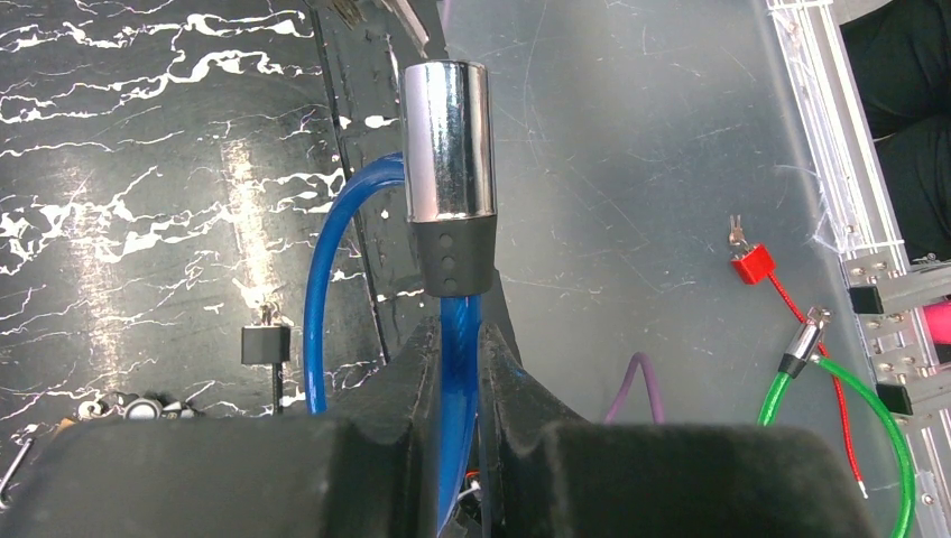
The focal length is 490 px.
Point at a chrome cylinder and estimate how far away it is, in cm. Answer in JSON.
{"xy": [444, 89], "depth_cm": 11.7}
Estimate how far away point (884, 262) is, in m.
0.536
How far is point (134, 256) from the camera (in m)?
0.409
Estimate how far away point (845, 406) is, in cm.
50.7
